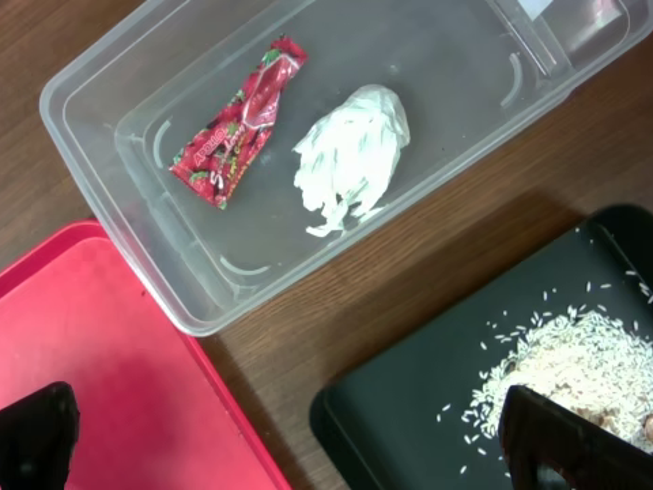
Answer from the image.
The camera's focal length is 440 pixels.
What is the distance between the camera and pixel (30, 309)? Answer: 357 mm
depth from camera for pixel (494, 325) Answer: 343 mm
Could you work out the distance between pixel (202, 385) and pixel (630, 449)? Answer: 330 mm
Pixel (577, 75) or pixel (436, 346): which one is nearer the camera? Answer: pixel (577, 75)
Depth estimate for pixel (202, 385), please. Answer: 353 mm
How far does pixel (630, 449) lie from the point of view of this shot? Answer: 70 mm
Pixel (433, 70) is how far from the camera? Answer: 348 mm
